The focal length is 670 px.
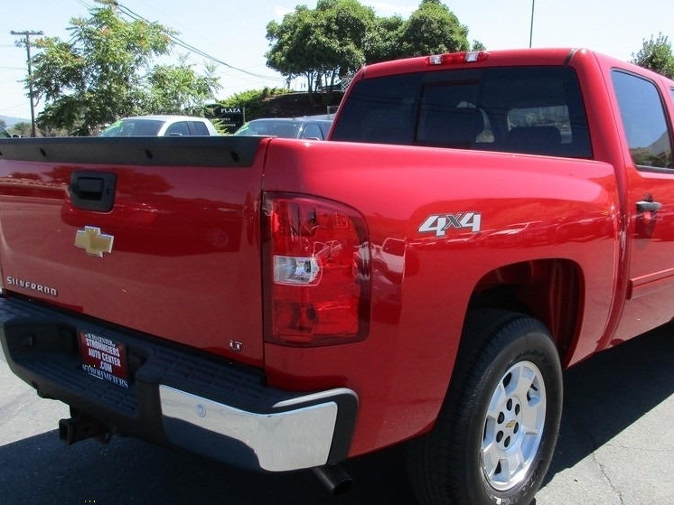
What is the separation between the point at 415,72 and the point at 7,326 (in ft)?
8.43

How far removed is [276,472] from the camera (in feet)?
6.77

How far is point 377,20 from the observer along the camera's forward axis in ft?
150

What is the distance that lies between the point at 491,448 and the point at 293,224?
136cm

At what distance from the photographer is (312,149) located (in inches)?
77.7

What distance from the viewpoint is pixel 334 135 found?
4225 mm

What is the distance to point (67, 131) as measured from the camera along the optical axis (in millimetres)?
23428

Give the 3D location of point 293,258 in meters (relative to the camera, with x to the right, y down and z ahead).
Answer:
(-0.13, 0.02, 1.96)

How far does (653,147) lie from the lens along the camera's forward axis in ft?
12.2

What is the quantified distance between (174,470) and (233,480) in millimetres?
315

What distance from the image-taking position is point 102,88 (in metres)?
21.9

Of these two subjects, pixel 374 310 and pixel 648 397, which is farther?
pixel 648 397

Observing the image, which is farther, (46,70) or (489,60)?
(46,70)

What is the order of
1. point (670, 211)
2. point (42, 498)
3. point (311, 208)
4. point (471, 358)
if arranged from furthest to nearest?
point (670, 211), point (42, 498), point (471, 358), point (311, 208)

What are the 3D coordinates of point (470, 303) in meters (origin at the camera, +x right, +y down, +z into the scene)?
(0.57, 0.22, 2.82)

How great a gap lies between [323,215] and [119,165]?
0.91 metres

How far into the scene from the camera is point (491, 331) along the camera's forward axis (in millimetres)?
2518

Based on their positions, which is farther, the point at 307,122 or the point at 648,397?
the point at 307,122

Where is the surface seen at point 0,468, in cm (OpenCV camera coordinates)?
(-165, 106, 335)

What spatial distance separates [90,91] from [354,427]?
2221 cm

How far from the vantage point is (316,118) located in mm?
17881

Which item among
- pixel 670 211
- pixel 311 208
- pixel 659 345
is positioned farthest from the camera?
pixel 659 345

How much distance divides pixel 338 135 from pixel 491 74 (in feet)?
3.44
